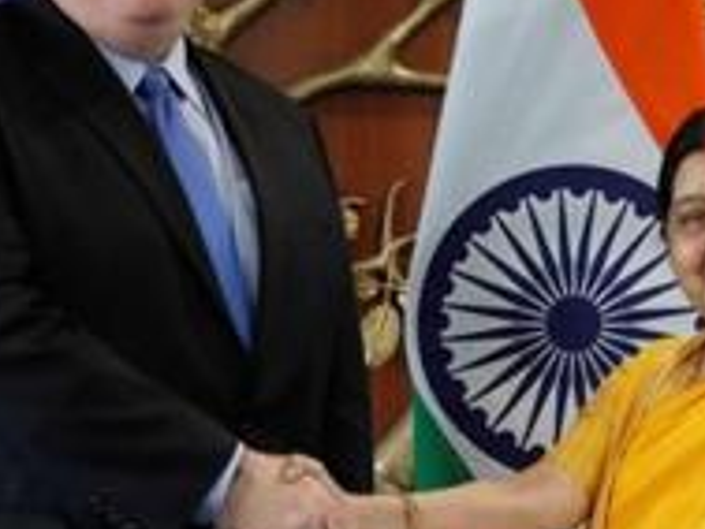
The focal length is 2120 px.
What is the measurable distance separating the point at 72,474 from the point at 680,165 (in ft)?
2.15

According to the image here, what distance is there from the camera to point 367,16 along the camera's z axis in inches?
109

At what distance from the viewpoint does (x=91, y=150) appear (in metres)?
1.74

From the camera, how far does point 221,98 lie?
1914 mm

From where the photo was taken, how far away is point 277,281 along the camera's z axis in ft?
5.95

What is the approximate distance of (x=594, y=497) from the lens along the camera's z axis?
204 centimetres

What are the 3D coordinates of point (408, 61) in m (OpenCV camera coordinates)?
(0.07, -0.26, 2.75)

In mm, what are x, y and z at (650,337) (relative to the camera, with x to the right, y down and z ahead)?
(326, 79, 2303)

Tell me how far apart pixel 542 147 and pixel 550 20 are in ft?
0.48

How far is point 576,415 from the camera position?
230 cm

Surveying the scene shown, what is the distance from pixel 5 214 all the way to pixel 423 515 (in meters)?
0.51

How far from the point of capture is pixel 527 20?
7.81 ft

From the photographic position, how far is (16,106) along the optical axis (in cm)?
173

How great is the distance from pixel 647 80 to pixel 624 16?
0.08 metres

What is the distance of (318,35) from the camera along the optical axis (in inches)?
109

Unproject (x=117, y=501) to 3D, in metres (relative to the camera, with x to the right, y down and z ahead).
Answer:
(-0.18, 0.18, 1.65)
